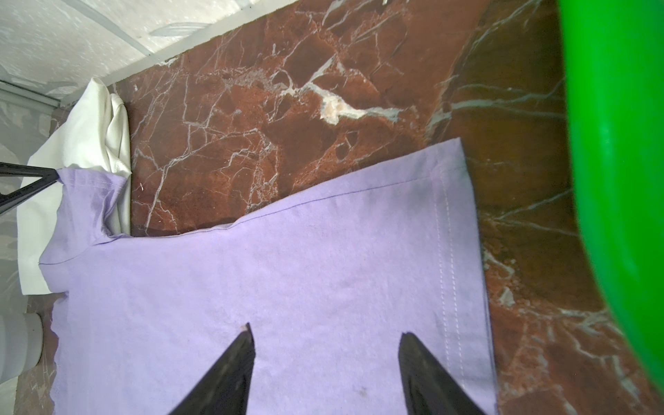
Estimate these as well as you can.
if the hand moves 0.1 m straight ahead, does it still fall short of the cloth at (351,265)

no

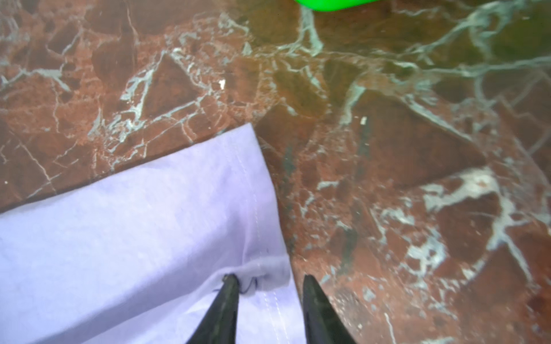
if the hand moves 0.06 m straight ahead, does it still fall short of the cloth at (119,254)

no

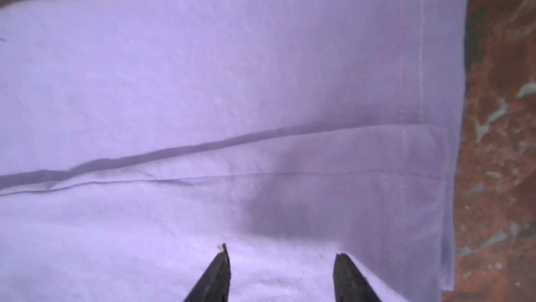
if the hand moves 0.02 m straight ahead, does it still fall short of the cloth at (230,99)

yes

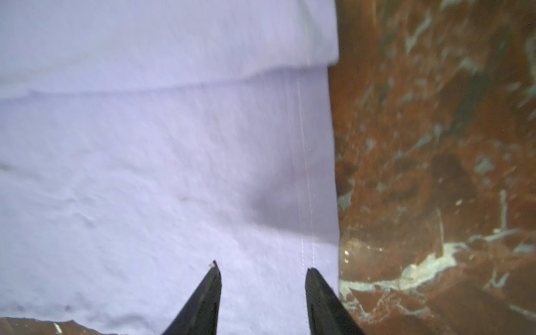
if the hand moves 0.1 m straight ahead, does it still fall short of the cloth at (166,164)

no

